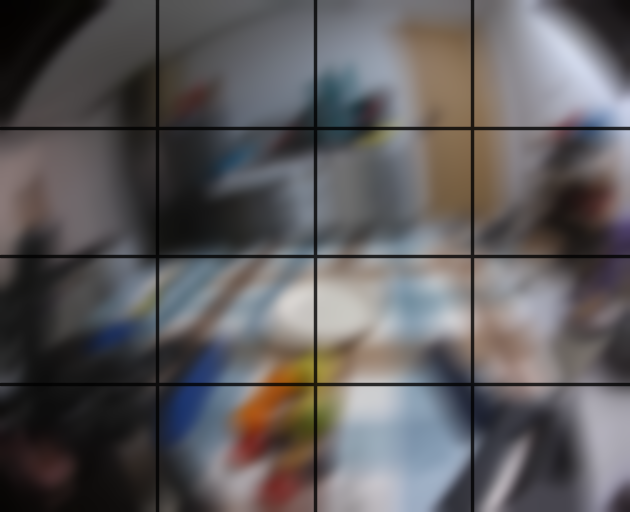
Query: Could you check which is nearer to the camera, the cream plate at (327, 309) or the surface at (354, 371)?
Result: surface at (354, 371)
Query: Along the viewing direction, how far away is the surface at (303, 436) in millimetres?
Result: 199
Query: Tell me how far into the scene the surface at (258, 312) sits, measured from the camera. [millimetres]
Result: 448
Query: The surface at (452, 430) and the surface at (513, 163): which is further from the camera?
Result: surface at (513, 163)
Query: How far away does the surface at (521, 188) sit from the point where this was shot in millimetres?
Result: 1633
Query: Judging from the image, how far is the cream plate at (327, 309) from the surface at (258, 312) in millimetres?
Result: 136
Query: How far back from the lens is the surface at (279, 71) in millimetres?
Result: 1711
